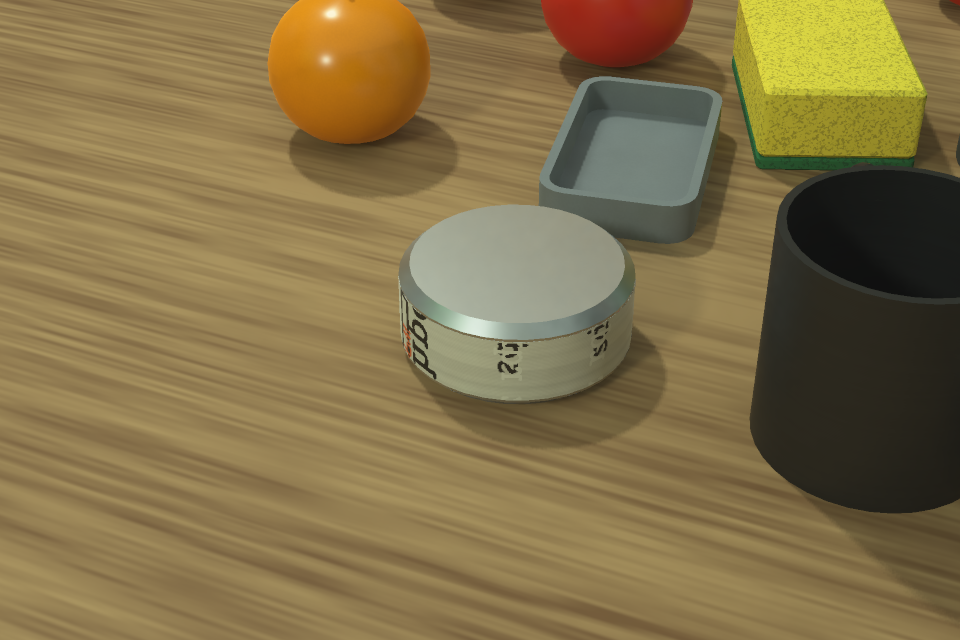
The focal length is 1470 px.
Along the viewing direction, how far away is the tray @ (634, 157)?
65.1 cm
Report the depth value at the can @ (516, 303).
50.4 cm
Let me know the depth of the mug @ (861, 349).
43.8 cm
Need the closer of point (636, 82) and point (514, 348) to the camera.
point (514, 348)
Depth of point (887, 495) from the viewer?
46.6 cm
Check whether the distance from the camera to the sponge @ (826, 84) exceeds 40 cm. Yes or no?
yes
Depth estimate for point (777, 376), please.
47.0 cm
